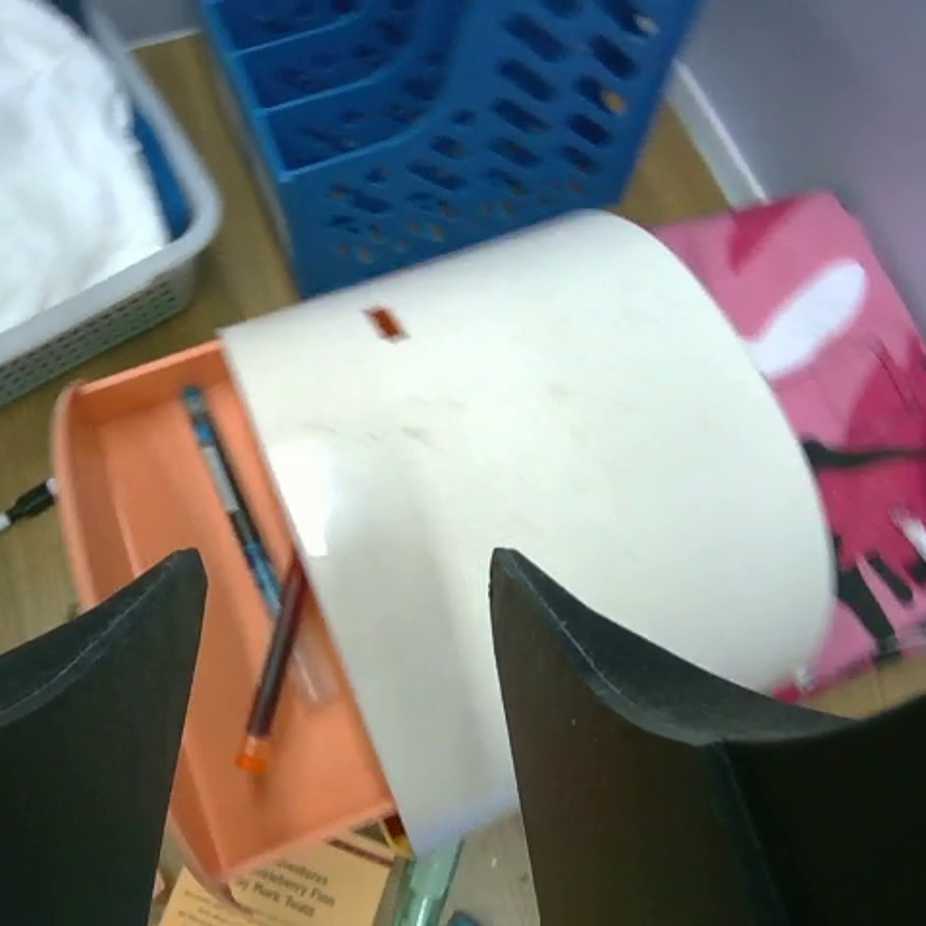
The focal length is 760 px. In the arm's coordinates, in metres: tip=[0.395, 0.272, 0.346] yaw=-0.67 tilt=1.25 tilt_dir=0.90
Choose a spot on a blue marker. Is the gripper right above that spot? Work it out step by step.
Blue marker: pixel (209, 442)
Going straight down, the gripper lands at: (357, 634)
Error right in the picture: about -0.062 m
Error up in the picture: about 0.090 m
Picture right, in the arm's axes = (cos(yaw), sin(yaw)) = (cos(-0.67), sin(-0.67)) = (0.784, -0.621)
Picture up, in the arm's axes = (-sin(yaw), cos(yaw)) = (0.621, 0.784)
Move = error right * picture right + error up * picture up = -0.062 * (0.784, -0.621) + 0.090 * (0.621, 0.784) = (0.007, 0.109) m
Goal = tip + move = (0.395, 0.272) + (0.007, 0.109) = (0.402, 0.381) m
Distance to move = sqrt(0.007^2 + 0.109^2) = 0.109 m
Lined up (within 0.02 m)? 0.109 >= 0.02, so no
